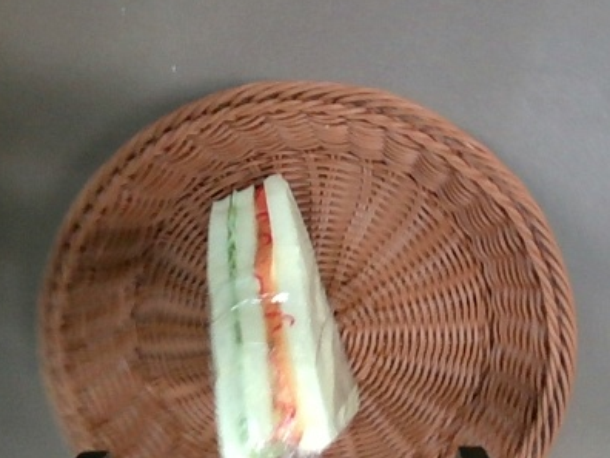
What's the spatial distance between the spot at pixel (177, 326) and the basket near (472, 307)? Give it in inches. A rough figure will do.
7 inches

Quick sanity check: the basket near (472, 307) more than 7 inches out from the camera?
yes

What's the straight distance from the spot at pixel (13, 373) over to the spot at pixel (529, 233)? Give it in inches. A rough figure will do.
13 inches

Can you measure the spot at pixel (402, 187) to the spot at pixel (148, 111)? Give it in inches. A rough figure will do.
6 inches

